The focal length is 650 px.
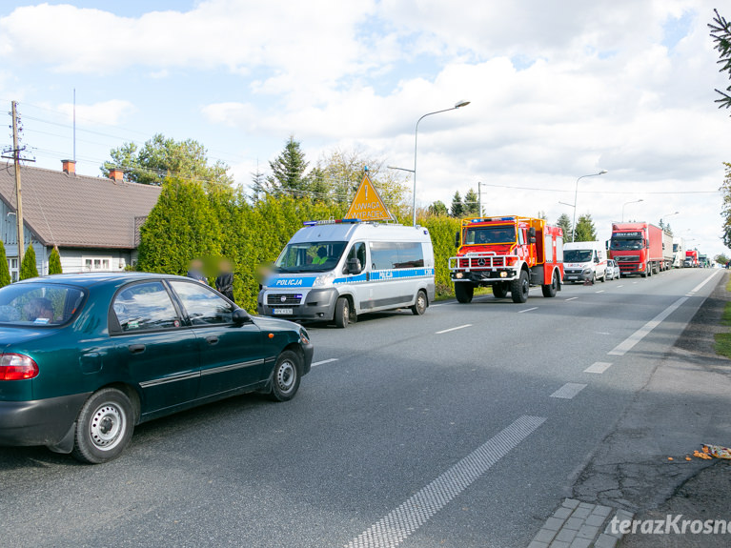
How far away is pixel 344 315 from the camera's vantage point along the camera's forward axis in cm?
1514

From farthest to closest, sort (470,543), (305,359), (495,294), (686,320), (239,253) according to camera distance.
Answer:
(495,294) → (239,253) → (686,320) → (305,359) → (470,543)

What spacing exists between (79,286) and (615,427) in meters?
5.08

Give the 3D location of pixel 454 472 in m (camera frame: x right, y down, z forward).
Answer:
(0.68, 1.51, 4.95)

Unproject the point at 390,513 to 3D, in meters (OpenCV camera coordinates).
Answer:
(0.16, 1.53, 4.14)

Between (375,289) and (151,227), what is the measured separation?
630cm

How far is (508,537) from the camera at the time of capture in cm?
378

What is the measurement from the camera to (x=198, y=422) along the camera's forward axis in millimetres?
6439

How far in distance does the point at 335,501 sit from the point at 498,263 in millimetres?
18047

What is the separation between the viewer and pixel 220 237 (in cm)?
1907

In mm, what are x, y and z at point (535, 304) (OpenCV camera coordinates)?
(5764, 1036, 22024)

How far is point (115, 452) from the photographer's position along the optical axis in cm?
521

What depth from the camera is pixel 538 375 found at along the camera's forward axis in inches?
356

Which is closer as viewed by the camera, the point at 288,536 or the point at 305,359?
the point at 288,536

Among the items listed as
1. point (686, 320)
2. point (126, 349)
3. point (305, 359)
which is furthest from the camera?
point (686, 320)

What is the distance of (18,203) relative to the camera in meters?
28.0

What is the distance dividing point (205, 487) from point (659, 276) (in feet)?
169

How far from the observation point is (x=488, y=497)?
4.42 meters

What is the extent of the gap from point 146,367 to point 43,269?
3029 centimetres

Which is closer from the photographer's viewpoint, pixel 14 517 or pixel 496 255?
pixel 14 517

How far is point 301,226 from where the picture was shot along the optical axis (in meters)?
22.3

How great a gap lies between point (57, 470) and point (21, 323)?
1.18 meters
